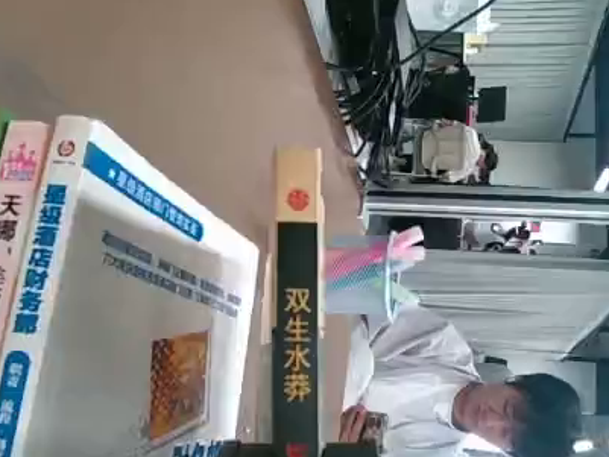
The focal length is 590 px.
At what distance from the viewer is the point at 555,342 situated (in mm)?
5970

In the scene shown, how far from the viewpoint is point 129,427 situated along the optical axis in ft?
0.750

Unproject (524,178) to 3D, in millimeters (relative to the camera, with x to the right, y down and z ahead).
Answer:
(2225, -505, 5881)

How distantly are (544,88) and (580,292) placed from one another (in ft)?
7.428

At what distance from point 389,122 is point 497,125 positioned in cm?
574.5

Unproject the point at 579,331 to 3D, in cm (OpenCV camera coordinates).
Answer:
(274.8, 102.7, 564.5)

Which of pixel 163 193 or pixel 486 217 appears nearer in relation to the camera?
pixel 163 193

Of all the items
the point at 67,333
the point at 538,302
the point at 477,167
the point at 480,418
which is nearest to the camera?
the point at 67,333

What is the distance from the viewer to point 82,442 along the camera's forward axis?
0.661 ft

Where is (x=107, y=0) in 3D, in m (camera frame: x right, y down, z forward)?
(-0.091, -0.105, 0.288)

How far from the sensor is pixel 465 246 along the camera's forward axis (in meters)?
5.516

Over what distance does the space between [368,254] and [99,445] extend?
1.256ft

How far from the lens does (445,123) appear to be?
4810mm

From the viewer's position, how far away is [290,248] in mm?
132

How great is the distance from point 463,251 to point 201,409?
495.6cm

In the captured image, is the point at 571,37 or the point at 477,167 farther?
the point at 571,37

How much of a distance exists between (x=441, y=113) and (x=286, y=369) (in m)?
5.673

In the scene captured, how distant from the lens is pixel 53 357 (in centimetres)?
18.7

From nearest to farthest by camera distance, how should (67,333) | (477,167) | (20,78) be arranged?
1. (67,333)
2. (20,78)
3. (477,167)

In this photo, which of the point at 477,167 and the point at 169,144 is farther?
the point at 477,167

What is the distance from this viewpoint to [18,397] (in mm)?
179

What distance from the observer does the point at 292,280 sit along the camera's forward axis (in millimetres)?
130

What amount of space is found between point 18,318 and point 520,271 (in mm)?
5153
